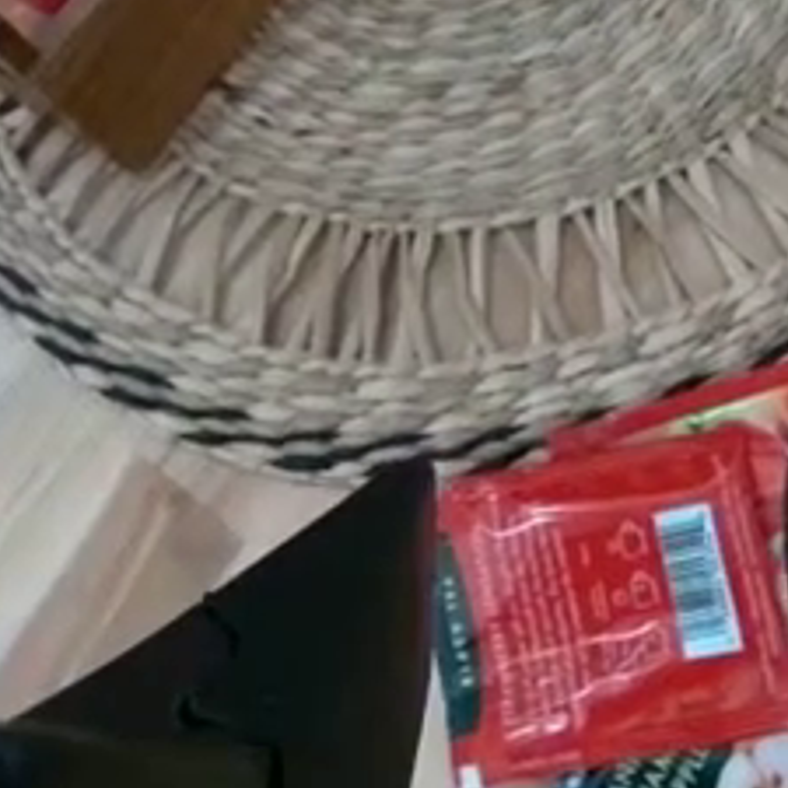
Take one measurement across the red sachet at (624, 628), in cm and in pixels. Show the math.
Real size ≈ 6.4 cm
Edges: (594, 452), (647, 756)
Size in the image = sqrt((647 - 594)^2 + (756 - 452)^2) = 309 px
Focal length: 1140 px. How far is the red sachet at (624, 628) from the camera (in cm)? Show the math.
Depth = focal length * real size / size in the image = 1140 * 6.4 / 309 = 23.6 cm
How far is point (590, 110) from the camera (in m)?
0.292
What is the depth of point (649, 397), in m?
0.262
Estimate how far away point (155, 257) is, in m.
0.305
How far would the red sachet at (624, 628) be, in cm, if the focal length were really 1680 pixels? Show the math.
Depth = focal length * real size / size in the image = 1680 * 6.4 / 309 = 34.8 cm
